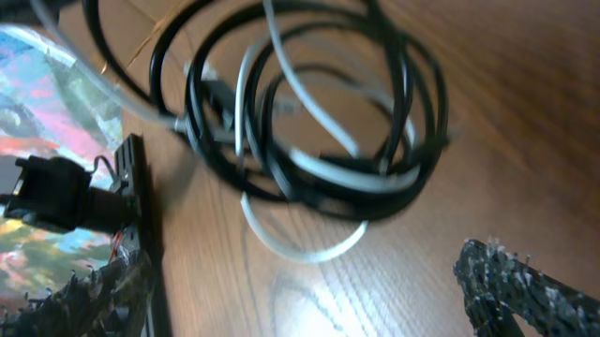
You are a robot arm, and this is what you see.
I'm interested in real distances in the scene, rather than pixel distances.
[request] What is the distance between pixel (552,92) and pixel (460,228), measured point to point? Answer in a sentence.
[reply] A straight line from pixel (552,92) to pixel (460,228) would be 121 millimeters long.
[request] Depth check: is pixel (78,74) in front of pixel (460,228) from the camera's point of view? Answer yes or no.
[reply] no
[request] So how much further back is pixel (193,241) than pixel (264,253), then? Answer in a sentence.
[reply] In this image, pixel (193,241) is behind pixel (264,253) by roughly 76 millimeters.
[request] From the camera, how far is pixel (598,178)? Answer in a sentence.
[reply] The camera is separated from pixel (598,178) by 189 millimeters.
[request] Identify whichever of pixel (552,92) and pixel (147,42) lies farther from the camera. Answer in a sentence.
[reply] Of pixel (552,92) and pixel (147,42), the camera is farther from pixel (147,42).
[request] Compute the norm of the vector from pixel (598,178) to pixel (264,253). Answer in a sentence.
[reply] Measured in 3D, the distance from pixel (598,178) to pixel (264,253) is 272 millimeters.
